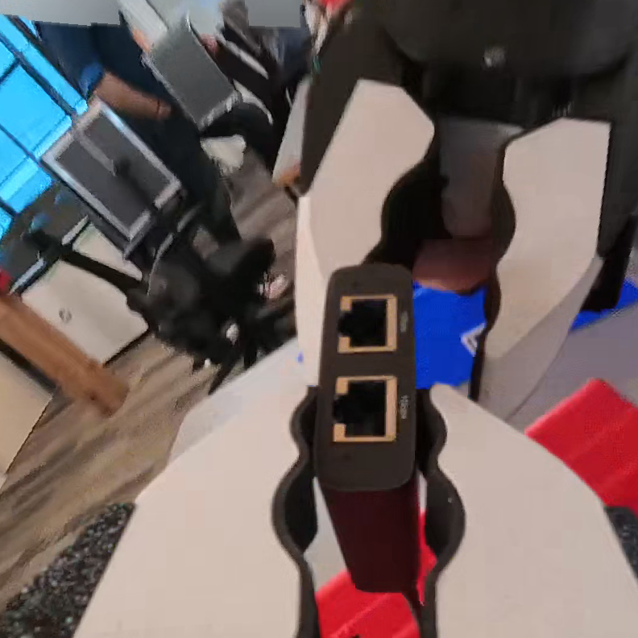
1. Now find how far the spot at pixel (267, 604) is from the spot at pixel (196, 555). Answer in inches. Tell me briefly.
Roughly 0.5 in.
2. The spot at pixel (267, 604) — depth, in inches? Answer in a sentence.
The camera is 2.9 in from the spot at pixel (267, 604).
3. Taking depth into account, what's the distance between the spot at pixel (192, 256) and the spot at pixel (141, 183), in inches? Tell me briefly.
Somewhere around 12.1 in.
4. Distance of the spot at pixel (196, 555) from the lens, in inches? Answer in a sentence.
Its depth is about 3.2 in.
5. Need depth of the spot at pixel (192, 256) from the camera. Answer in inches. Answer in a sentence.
I'd estimate 88.9 in.
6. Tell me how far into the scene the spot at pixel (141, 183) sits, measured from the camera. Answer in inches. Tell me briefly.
Depth: 80.1 in.
